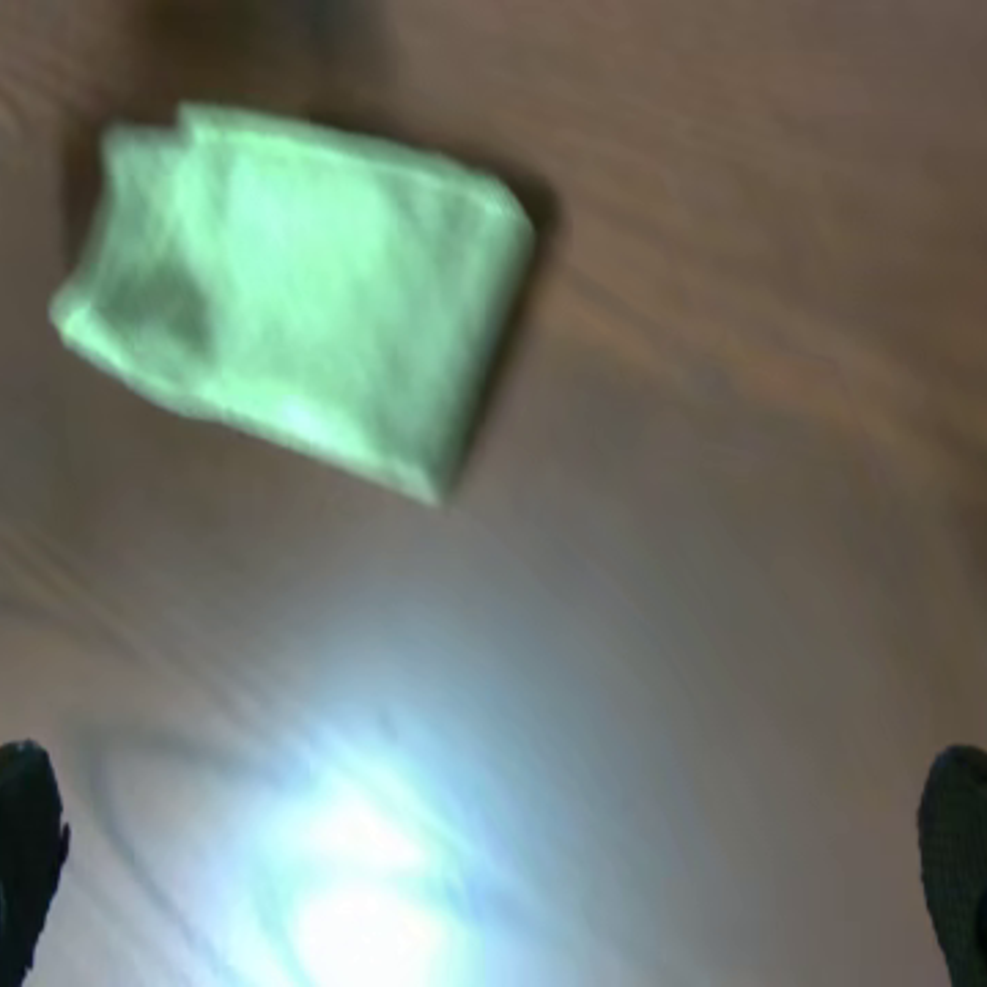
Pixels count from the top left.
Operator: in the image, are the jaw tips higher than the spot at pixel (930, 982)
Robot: yes
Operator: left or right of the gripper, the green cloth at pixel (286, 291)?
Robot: left
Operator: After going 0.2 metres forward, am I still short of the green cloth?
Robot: yes
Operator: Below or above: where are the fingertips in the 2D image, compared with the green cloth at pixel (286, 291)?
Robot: below
